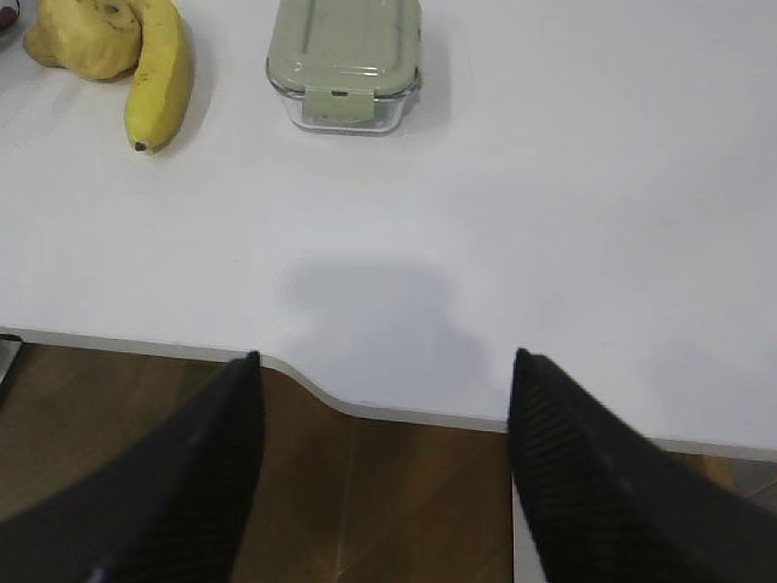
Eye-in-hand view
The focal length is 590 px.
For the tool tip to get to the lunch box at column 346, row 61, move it two centimetres to the left, four centimetres up and thirty-one centimetres forward.
